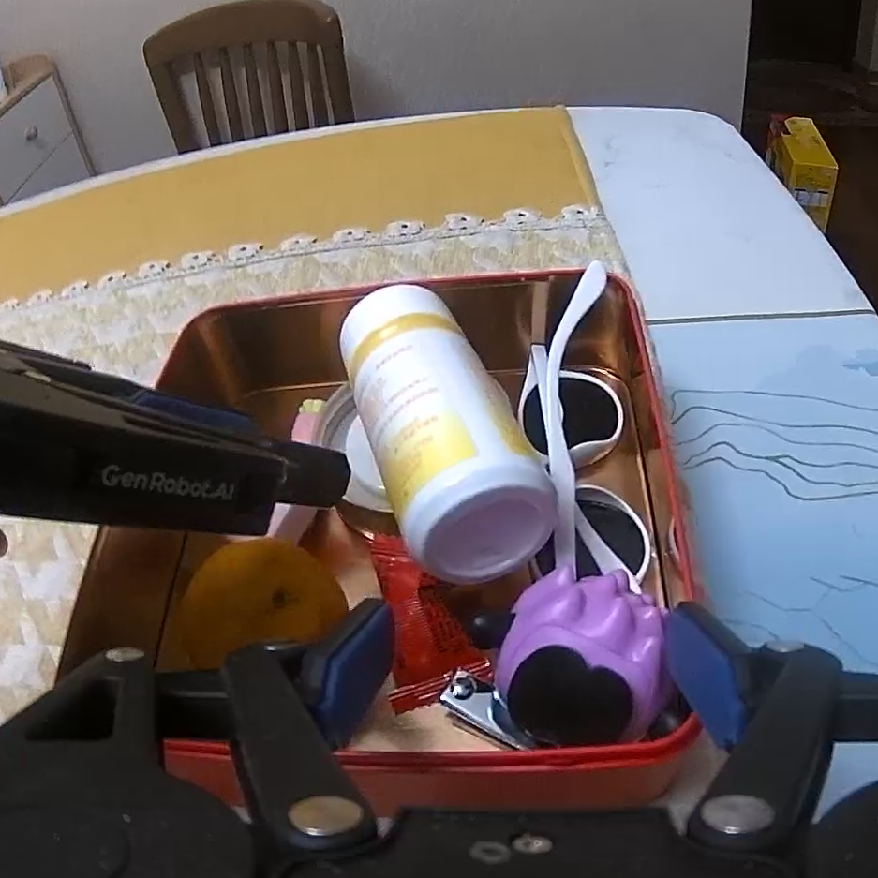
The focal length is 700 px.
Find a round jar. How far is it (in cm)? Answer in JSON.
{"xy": [468, 486], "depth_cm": 17.8}
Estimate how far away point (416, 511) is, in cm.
17.9
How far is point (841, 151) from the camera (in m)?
2.019
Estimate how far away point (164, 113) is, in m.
1.041
